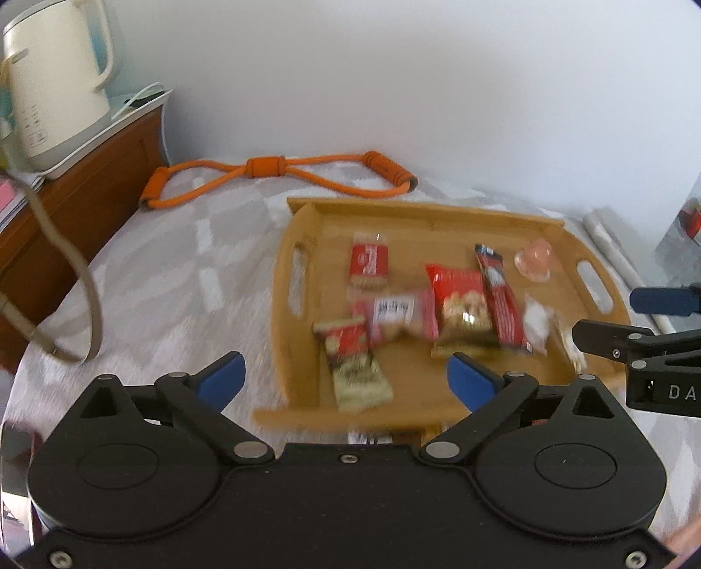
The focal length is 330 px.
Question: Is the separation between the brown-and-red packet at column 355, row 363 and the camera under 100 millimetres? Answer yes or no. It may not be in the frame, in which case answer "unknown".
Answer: No

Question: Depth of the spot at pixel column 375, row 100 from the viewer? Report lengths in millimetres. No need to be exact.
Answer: 456 millimetres

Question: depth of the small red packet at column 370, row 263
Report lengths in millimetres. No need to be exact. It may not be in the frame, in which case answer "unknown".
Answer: 314 millimetres

